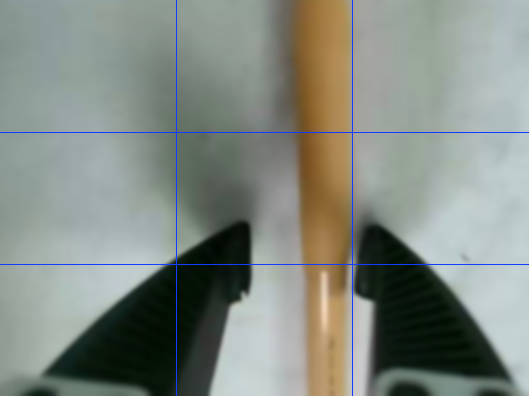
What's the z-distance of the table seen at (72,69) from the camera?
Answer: 121 millimeters
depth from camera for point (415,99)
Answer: 118 millimeters
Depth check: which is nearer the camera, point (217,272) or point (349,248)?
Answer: point (217,272)
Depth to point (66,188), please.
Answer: 136 millimeters
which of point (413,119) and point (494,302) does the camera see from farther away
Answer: point (494,302)
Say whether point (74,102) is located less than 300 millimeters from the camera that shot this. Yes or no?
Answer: yes
